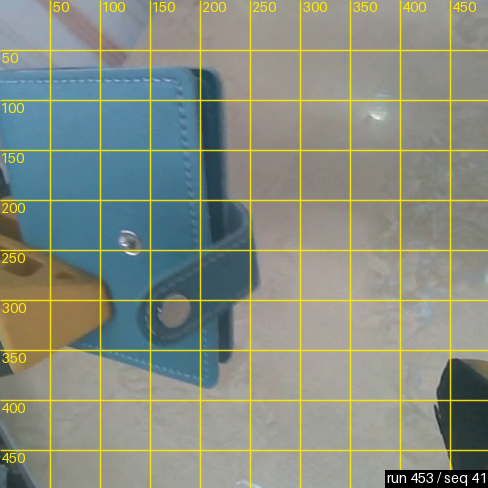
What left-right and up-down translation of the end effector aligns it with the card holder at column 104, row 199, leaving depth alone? left: 3.5 cm / up: 1.3 cm
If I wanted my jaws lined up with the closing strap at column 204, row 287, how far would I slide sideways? left: 0.4 cm
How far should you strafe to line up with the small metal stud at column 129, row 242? left: 2.7 cm
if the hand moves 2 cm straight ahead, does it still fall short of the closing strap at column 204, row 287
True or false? true
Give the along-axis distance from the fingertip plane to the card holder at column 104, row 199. 5.9 cm
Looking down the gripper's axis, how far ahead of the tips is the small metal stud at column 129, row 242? 5.6 cm
